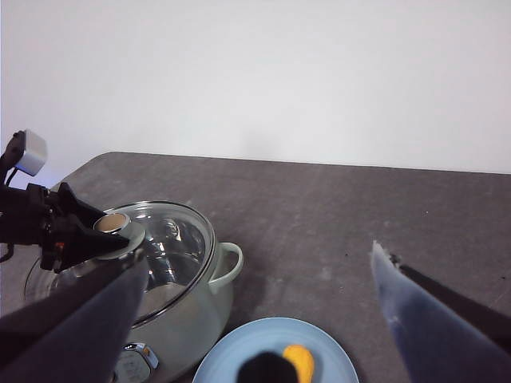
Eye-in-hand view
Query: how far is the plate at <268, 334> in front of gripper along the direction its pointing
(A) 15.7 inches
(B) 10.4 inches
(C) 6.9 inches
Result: B
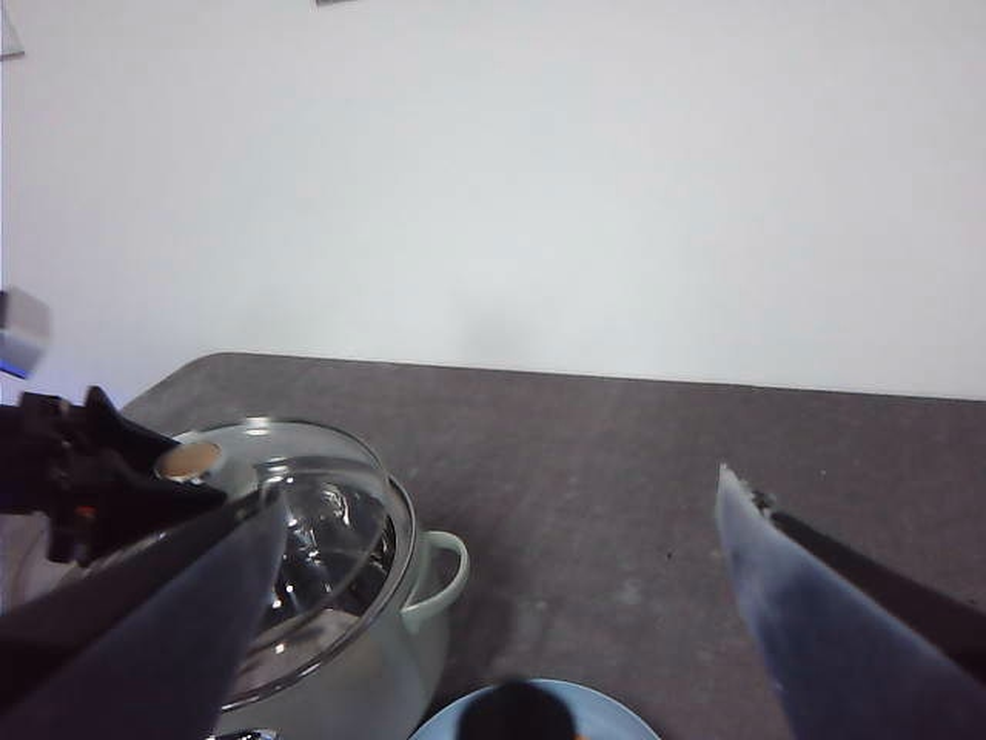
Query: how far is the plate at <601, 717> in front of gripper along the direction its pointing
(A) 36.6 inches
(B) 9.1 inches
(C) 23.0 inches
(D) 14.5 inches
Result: B
